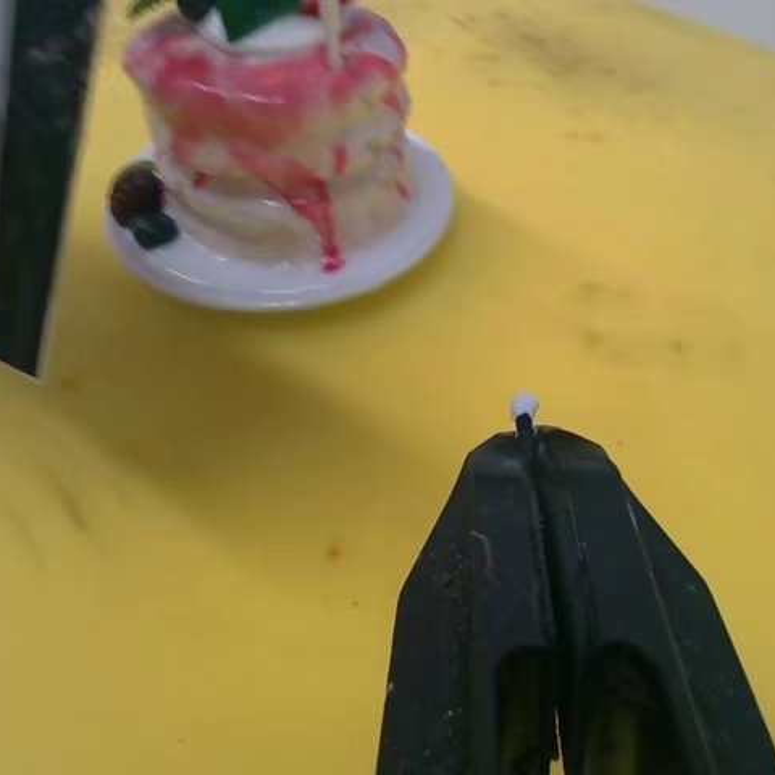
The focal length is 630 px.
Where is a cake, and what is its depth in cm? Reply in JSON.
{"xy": [278, 144], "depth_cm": 17.7}
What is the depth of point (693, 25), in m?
0.383
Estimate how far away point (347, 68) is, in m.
0.177
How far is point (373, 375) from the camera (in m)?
0.196
